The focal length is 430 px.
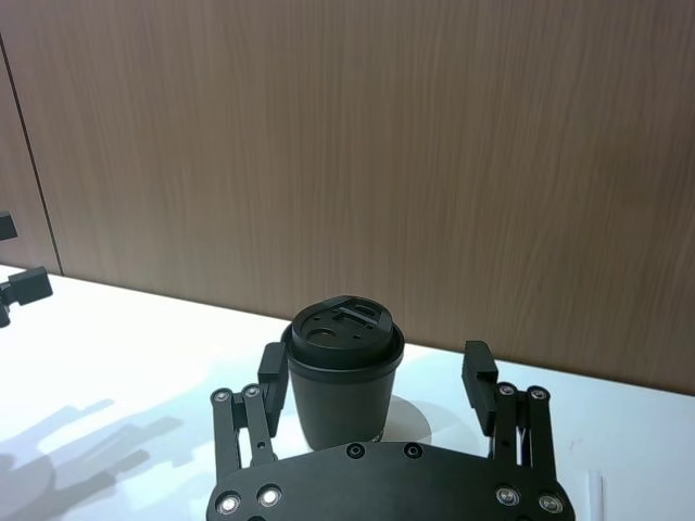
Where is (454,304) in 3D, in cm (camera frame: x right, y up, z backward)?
(10.9, -4.6, -44.3)

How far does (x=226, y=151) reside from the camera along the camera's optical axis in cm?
46.5

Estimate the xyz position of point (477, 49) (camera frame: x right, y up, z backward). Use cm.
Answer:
(10.5, 17.5, -35.0)

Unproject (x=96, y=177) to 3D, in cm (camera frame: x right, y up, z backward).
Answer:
(-32.6, 10.7, -54.5)

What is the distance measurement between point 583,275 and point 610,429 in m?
0.133

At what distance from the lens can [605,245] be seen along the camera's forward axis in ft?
1.227

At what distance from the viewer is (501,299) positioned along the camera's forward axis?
425mm

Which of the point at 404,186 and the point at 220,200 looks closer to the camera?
the point at 404,186

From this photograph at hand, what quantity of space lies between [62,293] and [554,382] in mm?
627

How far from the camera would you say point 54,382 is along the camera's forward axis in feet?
1.339

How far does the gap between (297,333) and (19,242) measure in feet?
1.965

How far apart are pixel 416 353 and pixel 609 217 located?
225mm

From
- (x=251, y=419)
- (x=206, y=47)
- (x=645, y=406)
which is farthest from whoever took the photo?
(x=206, y=47)

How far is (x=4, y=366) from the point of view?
0.434 metres

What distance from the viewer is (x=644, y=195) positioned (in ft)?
1.146

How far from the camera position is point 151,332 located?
0.493m

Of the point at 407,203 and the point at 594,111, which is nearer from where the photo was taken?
the point at 594,111

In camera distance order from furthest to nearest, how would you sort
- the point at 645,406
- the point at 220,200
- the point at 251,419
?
the point at 220,200
the point at 645,406
the point at 251,419

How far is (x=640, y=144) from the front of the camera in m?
0.337

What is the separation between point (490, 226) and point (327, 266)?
0.179m

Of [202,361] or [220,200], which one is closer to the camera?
[202,361]

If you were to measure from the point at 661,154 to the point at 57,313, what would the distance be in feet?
2.186

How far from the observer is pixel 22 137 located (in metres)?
0.565
